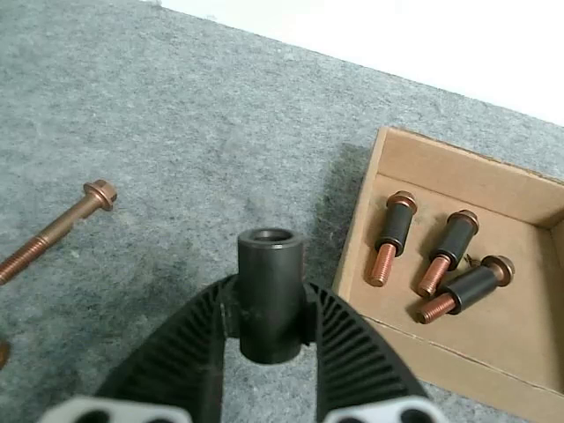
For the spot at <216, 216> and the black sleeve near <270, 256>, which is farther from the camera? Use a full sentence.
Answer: From the camera's viewpoint, the farther of the spot at <216, 216> and the black sleeve near <270, 256> is the spot at <216, 216>.
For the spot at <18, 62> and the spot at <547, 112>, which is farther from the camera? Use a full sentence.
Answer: From the camera's viewpoint, the farther of the spot at <18, 62> and the spot at <547, 112> is the spot at <547, 112>.
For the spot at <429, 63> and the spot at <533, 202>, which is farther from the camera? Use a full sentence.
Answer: From the camera's viewpoint, the farther of the spot at <429, 63> and the spot at <533, 202> is the spot at <429, 63>.
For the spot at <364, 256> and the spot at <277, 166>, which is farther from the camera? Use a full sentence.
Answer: From the camera's viewpoint, the farther of the spot at <364, 256> and the spot at <277, 166> is the spot at <277, 166>.
